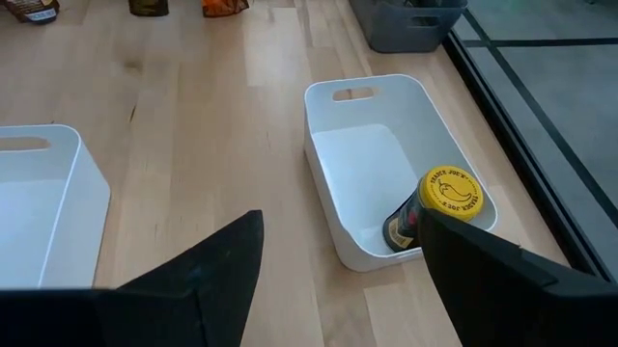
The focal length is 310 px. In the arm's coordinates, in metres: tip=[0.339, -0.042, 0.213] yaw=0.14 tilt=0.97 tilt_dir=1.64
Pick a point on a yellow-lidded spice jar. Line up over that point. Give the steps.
Yellow-lidded spice jar: pixel (447, 193)
Going straight down, the gripper lands at: (295, 327)
Offset right in the image ≈ 0.108 m
Offset up in the image ≈ 0.080 m
Image right, in the arm's axes = (cos(yaw), sin(yaw)) = (cos(0.14), sin(0.14)) = (0.990, 0.140)
Image up, in the arm's axes = (-sin(yaw), cos(yaw)) = (-0.140, 0.990)
Move = offset right × image right + offset up × image up = 0.108 × (0.990, 0.140) + 0.080 × (-0.140, 0.990) = (0.096, 0.094) m
Target = tip + move = (0.339, -0.042) + (0.096, 0.094) = (0.435, 0.052) m
Distance to move = √(0.096² + 0.094²) = 0.134 m
Lined up before the move (within 0.02 m)? 0.134 ≥ 0.02, so no
